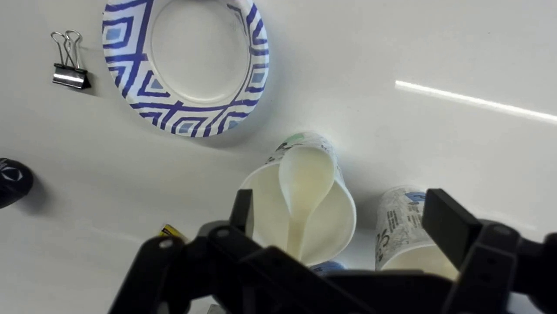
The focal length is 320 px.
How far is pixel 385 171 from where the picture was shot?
324mm

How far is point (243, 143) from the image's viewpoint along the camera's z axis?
0.337m

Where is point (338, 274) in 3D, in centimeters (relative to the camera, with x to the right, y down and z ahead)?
(1.7, 3.4, 9.5)

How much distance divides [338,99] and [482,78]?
12.3cm

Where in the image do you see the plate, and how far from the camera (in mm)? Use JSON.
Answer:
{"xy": [199, 52], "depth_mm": 304}

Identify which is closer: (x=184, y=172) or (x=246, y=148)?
(x=246, y=148)

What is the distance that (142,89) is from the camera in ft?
0.989

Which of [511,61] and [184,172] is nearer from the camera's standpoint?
[511,61]

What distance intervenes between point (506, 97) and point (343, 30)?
15.4 cm

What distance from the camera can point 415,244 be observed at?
22.4 centimetres

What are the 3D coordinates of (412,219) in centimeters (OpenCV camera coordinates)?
(10.6, 4.9, 25.8)

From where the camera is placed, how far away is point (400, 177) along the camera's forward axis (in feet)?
1.065

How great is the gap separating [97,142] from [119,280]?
20.7 cm

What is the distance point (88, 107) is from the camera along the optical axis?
0.349m

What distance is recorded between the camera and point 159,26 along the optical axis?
0.988ft

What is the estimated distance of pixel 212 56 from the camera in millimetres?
303

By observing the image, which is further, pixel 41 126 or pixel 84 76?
pixel 41 126

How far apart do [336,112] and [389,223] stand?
0.114 meters
